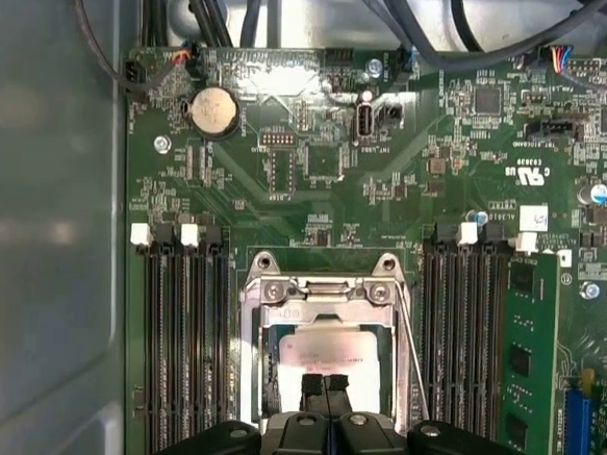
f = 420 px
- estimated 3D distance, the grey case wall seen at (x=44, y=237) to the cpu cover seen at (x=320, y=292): 10.6 centimeters
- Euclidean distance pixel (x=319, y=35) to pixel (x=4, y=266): 16.2 centimeters
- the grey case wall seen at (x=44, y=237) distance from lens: 13.1 centimeters
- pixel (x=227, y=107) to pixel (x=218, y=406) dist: 13.3 centimeters
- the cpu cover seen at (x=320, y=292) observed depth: 18.1 centimeters
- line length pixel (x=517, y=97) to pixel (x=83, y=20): 18.0 centimeters
